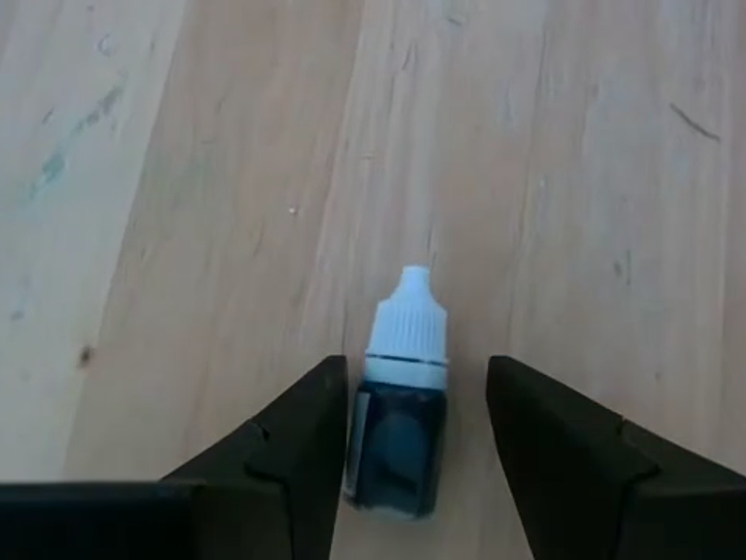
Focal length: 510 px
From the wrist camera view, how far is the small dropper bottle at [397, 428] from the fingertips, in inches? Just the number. 0.7
